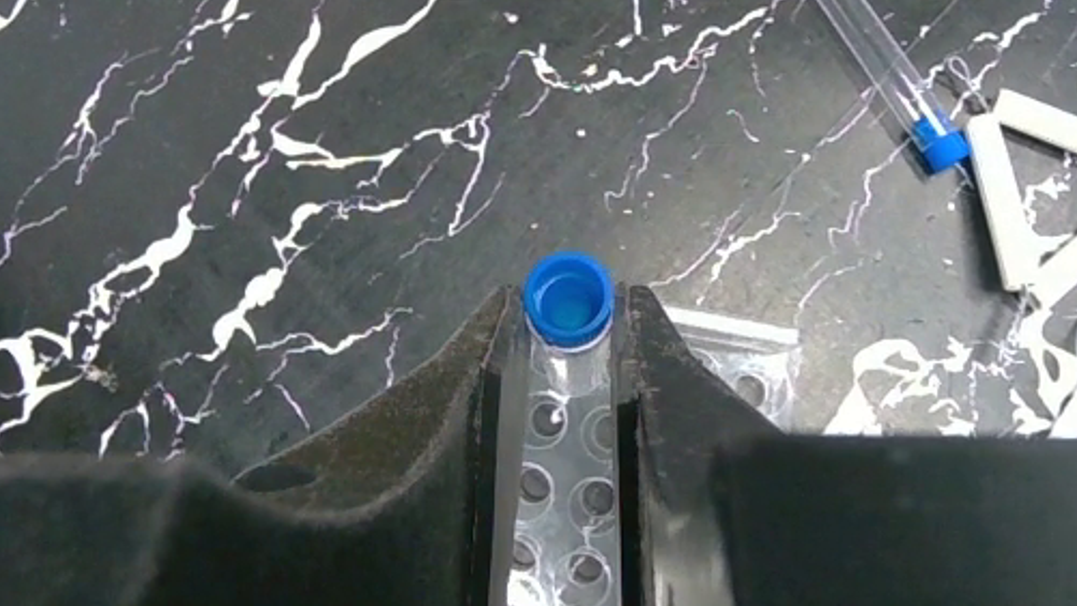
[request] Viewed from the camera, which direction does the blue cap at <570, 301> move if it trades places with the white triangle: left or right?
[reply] Right.
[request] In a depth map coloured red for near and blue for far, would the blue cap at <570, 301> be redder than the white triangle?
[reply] Yes.
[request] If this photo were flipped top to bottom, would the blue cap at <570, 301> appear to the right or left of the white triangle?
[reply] Left.
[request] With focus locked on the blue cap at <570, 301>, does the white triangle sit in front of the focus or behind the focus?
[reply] Behind the focus.
